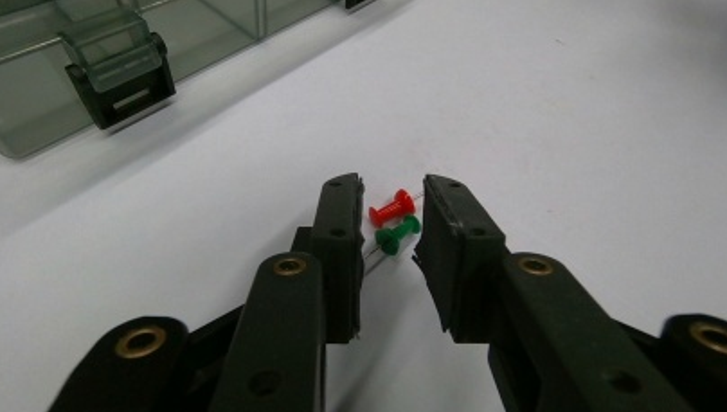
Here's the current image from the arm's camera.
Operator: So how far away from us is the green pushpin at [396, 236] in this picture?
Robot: Maybe 0.117 m.
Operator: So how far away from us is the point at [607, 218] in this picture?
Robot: Maybe 0.143 m.
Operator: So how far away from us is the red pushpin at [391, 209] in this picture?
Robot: Maybe 0.122 m.
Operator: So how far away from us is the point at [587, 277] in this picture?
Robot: Maybe 0.128 m.
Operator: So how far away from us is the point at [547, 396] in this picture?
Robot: Maybe 0.054 m.
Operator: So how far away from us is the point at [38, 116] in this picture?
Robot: Maybe 0.110 m.
